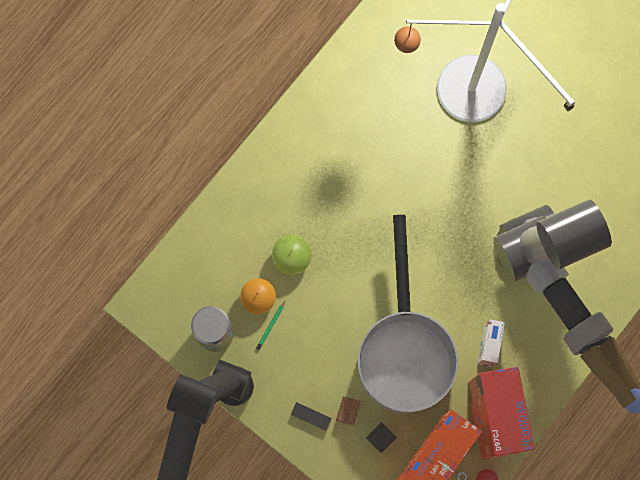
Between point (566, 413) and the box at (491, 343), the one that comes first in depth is the box at (491, 343).
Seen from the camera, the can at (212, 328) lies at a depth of 2.5 m.
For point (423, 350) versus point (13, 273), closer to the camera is point (423, 350).
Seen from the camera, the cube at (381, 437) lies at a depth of 2.5 m.
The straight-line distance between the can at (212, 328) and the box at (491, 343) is 0.5 m.
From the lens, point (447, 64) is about 2.7 m away.
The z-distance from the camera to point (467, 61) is 2.7 m.
